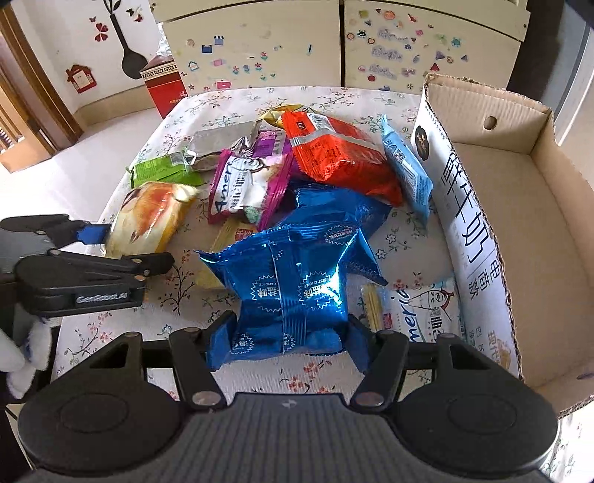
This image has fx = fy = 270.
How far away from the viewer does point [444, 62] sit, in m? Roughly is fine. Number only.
0.28
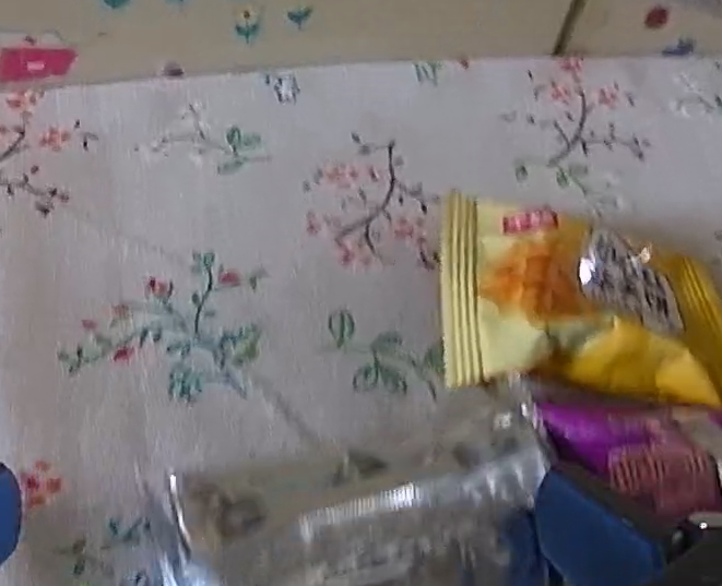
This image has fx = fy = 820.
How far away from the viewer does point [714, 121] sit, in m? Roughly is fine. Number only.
0.30
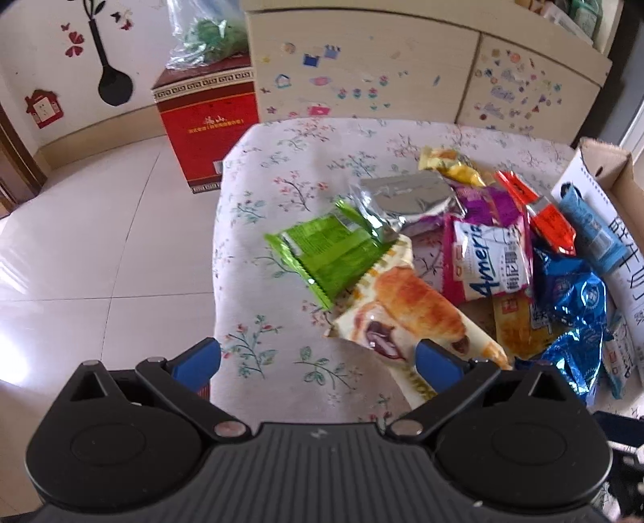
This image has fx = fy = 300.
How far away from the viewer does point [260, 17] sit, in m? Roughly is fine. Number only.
0.23
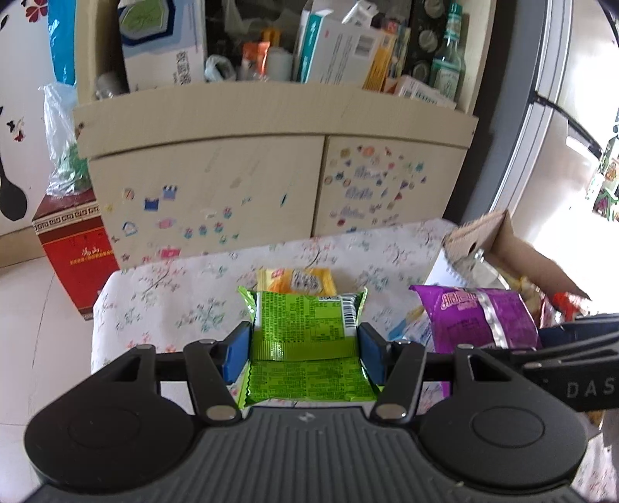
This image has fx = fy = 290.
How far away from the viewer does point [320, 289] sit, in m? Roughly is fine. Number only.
0.31
